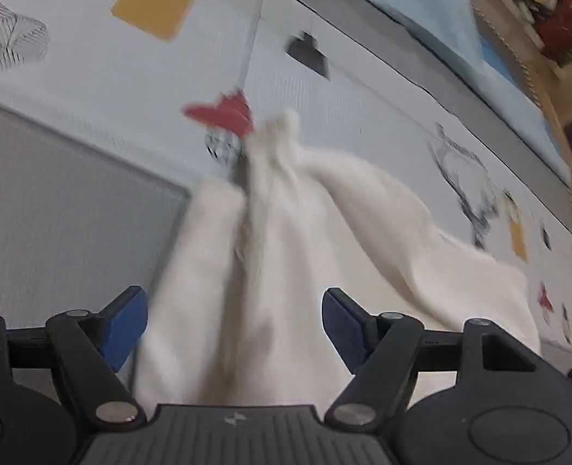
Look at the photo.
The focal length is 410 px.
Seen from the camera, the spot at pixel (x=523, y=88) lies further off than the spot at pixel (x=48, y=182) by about 0.908 m.
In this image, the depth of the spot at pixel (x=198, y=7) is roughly 0.332 m.
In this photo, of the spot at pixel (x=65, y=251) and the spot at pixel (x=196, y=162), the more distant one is the spot at pixel (x=196, y=162).
